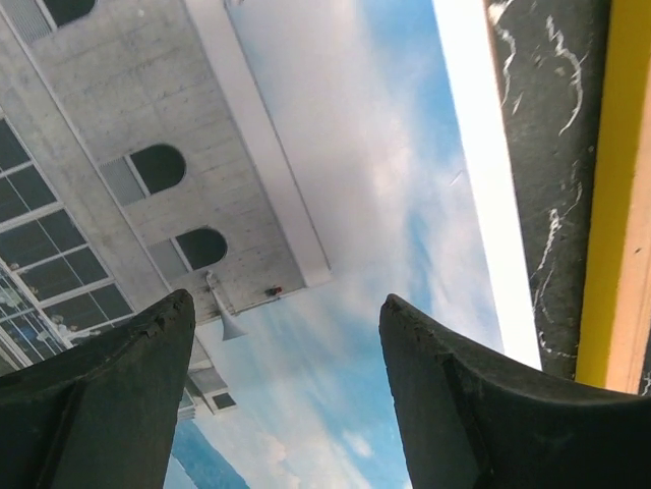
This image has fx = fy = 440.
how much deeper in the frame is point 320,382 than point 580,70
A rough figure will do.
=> approx. 0.05m
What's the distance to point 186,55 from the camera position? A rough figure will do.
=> approx. 0.14m
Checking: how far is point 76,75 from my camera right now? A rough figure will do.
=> approx. 0.14m
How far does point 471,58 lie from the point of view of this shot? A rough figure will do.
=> approx. 0.15m
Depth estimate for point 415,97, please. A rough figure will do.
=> approx. 0.15m
